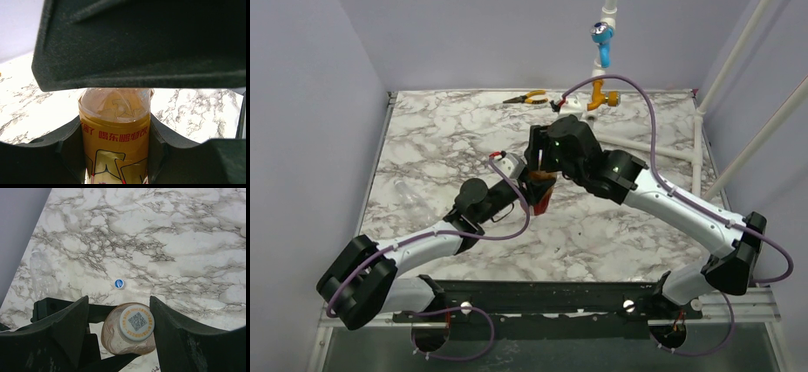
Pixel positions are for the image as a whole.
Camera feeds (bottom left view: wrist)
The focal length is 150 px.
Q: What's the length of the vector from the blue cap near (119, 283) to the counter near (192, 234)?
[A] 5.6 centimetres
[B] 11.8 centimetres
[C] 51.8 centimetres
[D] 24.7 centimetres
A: D
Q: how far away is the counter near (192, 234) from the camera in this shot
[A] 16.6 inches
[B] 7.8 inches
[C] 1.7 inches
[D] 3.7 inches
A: A
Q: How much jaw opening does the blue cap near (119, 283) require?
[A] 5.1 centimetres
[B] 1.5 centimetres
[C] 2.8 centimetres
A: C
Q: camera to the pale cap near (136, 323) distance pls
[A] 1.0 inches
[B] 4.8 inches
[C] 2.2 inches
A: B
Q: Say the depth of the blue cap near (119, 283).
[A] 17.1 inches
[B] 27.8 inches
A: A
